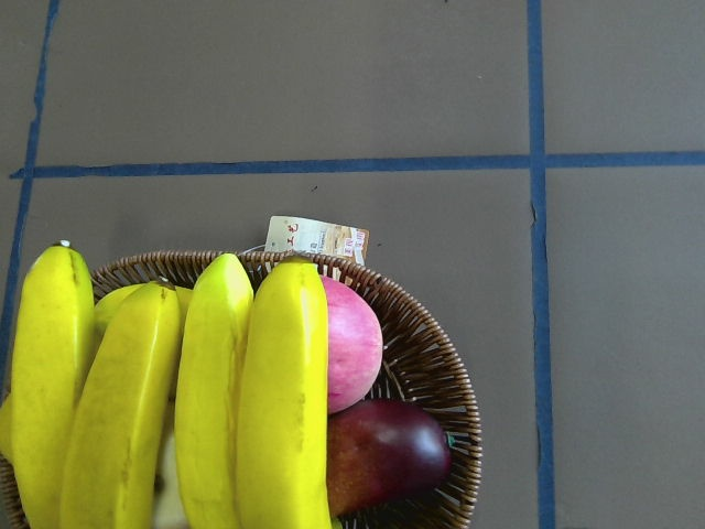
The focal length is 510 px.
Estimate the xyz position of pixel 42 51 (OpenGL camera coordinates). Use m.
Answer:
(-0.267, 0.182, -0.435)

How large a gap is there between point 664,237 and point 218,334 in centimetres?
29.1

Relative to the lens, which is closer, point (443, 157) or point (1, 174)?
point (443, 157)

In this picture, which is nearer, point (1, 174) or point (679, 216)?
point (679, 216)

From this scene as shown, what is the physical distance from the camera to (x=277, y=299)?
0.790 ft

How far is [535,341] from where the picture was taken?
339 millimetres

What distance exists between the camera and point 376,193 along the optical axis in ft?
1.22

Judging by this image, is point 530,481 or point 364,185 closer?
point 530,481

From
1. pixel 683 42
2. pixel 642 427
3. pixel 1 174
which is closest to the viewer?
pixel 642 427

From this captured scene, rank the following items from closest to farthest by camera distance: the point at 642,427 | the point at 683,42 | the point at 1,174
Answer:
1. the point at 642,427
2. the point at 683,42
3. the point at 1,174

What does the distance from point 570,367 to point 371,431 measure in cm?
14.2

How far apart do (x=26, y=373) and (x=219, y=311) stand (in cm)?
10.4

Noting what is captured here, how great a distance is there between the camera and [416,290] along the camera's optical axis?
0.35 m

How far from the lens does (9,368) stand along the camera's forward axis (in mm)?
392

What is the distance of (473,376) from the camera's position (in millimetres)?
340

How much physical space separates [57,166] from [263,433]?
314 mm

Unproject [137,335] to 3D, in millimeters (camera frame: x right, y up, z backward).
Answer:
(-113, -38, -265)

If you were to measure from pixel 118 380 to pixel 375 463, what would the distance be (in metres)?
0.14

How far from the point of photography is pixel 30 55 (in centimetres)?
43.6

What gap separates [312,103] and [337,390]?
0.22 meters

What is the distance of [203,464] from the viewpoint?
0.826 feet

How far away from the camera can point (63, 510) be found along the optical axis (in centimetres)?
24.8

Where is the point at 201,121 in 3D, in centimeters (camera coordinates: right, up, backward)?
(-12.0, 11.1, -40.1)
